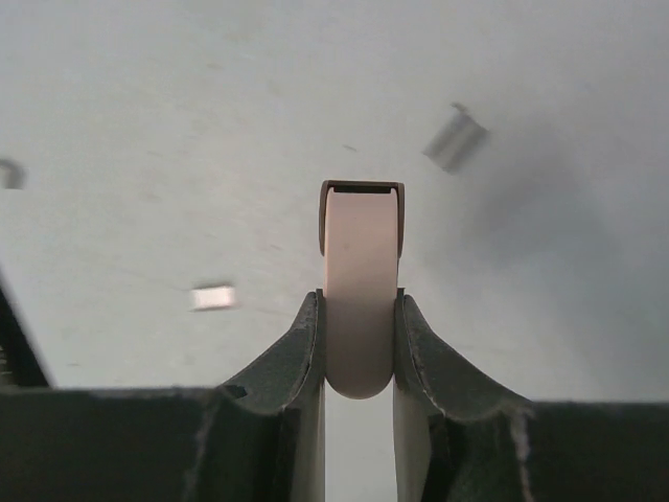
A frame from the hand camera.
- Given the slim stapler at pixel column 362, row 241 and the spot at pixel column 114, row 342, return the one farther from the camera.
- The spot at pixel column 114, row 342 lies farther out.
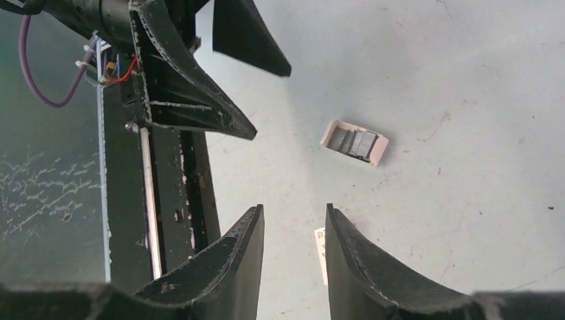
- Given the spot at pixel column 57, row 99 and the tray at pixel column 353, row 143, return the one farther from the camera.
- The spot at pixel column 57, row 99 lies farther out.
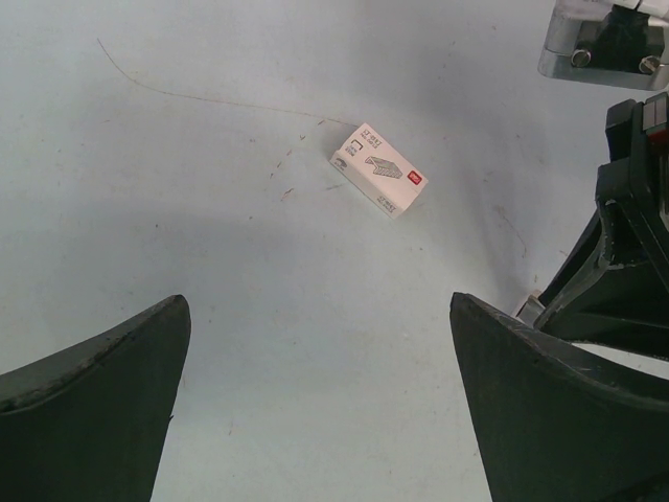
- Given the white labelled box at pixel column 378, row 169 and the spot at pixel column 425, row 95, return the one farther from the camera.
- The spot at pixel column 425, row 95 lies farther out.
